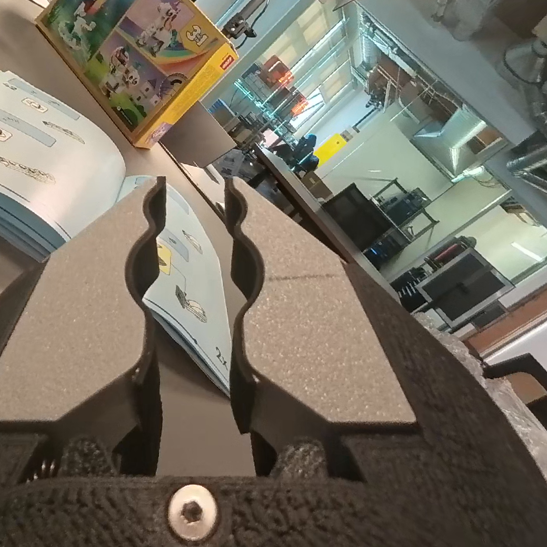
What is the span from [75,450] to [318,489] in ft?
0.108

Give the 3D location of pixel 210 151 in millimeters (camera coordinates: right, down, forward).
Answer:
(-100, -186, 612)

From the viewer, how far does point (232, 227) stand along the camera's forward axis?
12.8cm

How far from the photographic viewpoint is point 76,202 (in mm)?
215

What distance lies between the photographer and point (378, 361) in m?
0.080

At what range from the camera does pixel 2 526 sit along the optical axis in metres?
0.048

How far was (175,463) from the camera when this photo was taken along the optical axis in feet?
0.633

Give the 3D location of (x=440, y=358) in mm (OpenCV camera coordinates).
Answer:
(27, 14, 83)

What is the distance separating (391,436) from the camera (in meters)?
0.070

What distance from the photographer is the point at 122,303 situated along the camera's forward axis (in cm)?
8.2

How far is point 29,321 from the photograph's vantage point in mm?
75

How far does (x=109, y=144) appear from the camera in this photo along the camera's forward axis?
30.9 centimetres

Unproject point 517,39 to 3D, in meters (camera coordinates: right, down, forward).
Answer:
(2.405, -2.431, 4.577)
